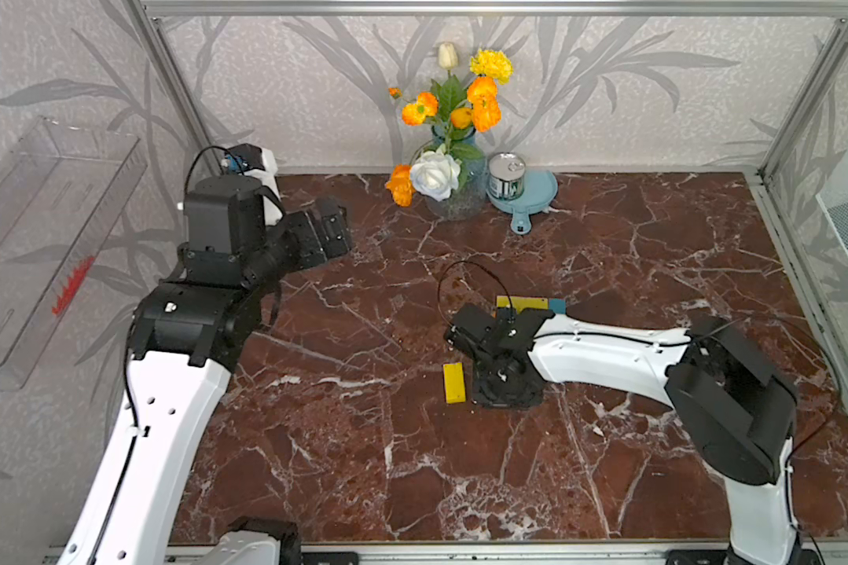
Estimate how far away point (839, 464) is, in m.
0.851
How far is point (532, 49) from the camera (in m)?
1.060
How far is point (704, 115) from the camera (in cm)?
118.6
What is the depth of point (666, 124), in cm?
119.4
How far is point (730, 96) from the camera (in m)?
1.140
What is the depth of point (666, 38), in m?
1.045
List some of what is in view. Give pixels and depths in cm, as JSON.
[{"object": "aluminium cage frame", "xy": [163, 5], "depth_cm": 95.1}, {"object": "blue glass vase", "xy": [452, 142], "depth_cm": 101.6}, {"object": "silver metal can", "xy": [506, 167], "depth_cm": 116.3}, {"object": "red clip in shelf", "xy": [74, 283], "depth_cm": 66.8}, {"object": "artificial flower bouquet", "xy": [467, 99], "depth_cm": 78.6}]
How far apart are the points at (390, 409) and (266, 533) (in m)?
0.284
